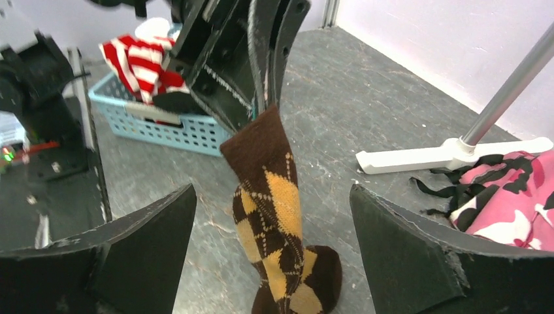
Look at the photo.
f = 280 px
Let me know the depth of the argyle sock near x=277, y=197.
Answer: 16.2 cm.
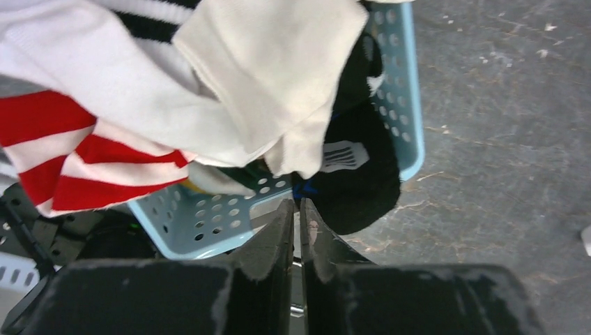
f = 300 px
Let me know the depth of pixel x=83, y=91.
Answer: 12.8 cm.
